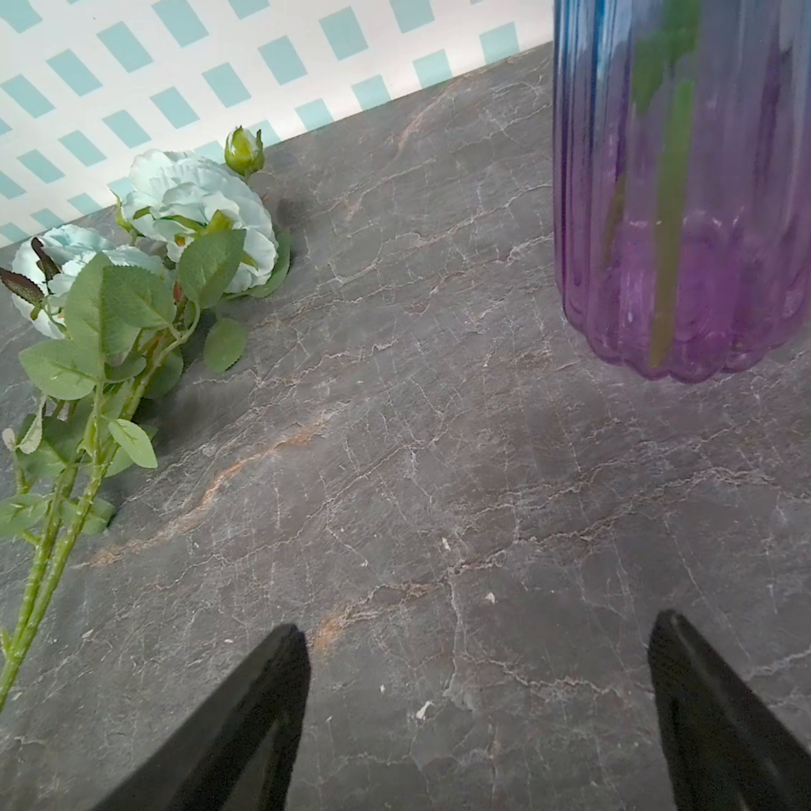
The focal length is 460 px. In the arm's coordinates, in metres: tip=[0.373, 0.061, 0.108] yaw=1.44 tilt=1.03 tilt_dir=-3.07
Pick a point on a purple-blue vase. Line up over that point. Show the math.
Purple-blue vase: at (711, 98)
Where the gripper would land: (556, 676)
Offset right in the image ≈ 0.073 m
Offset up in the image ≈ 0.127 m
Image right, in the arm's axes = (cos(yaw), sin(yaw)) = (cos(1.44), sin(1.44)) = (0.130, 0.991)
Image up, in the arm's axes = (-sin(yaw), cos(yaw)) = (-0.991, 0.130)
Move = offset right × image right + offset up × image up = 0.073 × (0.130, 0.991) + 0.127 × (-0.991, 0.130) = (-0.116, 0.089) m
New position = tip + move = (0.373, 0.061) + (-0.116, 0.089) = (0.257, 0.150) m
Distance to move = √((-0.116)² + 0.089²) = 0.146 m
Lined up already (within 0.02 m)? 0.146 ≥ 0.02, so no
